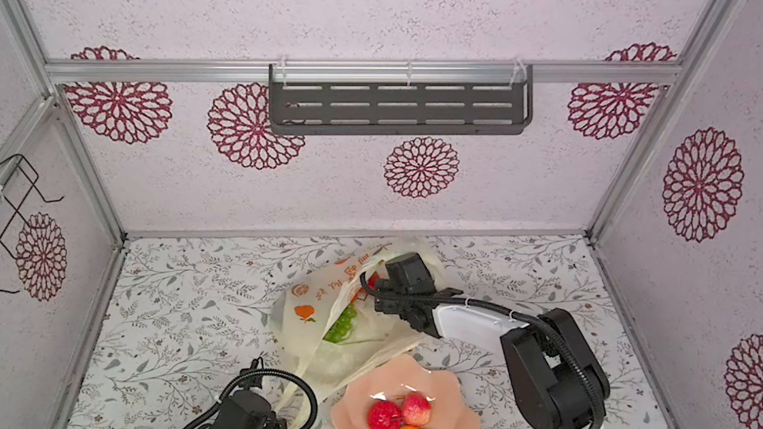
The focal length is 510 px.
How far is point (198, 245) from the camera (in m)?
1.22
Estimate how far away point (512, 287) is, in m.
1.14
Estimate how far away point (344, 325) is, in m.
1.04
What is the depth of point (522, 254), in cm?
120.8
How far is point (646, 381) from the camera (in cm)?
99.4
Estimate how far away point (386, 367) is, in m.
0.95
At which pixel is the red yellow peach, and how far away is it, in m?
(418, 409), 0.885 m
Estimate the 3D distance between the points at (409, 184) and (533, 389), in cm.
70.0
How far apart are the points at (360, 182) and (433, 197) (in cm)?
18.5
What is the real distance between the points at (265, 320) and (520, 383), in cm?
59.8
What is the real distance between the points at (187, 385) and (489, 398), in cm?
58.2
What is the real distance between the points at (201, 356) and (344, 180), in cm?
50.6
